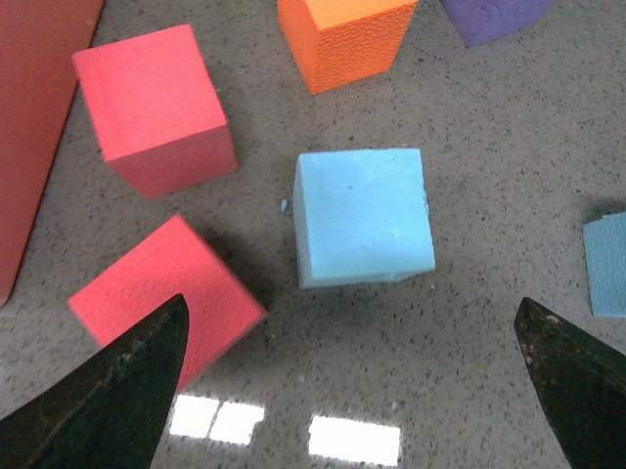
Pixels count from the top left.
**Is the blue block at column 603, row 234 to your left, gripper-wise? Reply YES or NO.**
NO.

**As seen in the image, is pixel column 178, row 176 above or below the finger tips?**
Above.

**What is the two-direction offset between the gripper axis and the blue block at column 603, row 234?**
Right 16.9 cm and down 4.6 cm.

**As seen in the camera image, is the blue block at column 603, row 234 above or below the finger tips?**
Above.

